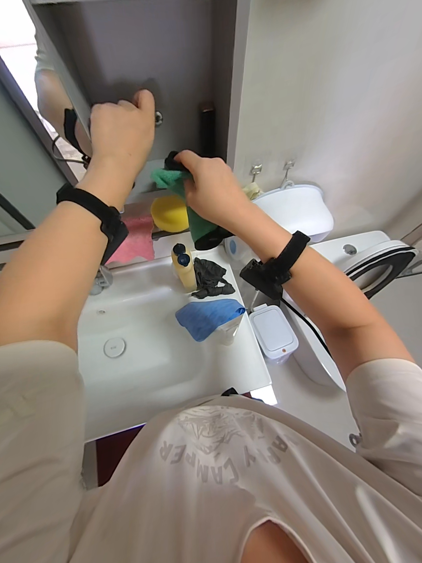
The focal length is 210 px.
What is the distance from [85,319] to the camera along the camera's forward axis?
0.703m

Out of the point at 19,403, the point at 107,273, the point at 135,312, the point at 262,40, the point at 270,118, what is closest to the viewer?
the point at 19,403

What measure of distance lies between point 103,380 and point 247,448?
67.4 centimetres

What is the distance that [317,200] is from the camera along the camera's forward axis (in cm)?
59.6

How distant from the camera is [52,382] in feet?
0.518

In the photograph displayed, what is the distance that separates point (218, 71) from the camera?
0.331 m

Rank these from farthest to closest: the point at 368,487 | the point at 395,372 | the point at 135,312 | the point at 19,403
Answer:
1. the point at 135,312
2. the point at 395,372
3. the point at 368,487
4. the point at 19,403

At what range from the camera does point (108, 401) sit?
73.0 centimetres

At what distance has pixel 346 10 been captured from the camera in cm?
34.5

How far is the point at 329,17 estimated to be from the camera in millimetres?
348

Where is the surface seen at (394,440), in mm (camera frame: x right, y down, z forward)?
(155, 135, 180)

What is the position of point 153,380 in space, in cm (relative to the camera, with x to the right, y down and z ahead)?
(-20.9, 35.7, 76.5)

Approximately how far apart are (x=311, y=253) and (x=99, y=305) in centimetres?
69.2

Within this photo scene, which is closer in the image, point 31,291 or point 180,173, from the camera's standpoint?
point 31,291

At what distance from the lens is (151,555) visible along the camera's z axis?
14.3 centimetres

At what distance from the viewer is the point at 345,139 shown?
0.543 metres

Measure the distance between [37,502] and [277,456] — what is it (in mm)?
212

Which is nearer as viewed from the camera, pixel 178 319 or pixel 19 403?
pixel 19 403

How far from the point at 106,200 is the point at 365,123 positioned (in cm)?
65.4

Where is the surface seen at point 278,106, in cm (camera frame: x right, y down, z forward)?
(14.2, -36.6, 44.4)

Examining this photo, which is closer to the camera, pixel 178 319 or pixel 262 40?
pixel 262 40

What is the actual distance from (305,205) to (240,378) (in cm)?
51.7

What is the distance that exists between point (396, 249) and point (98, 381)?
1112 mm
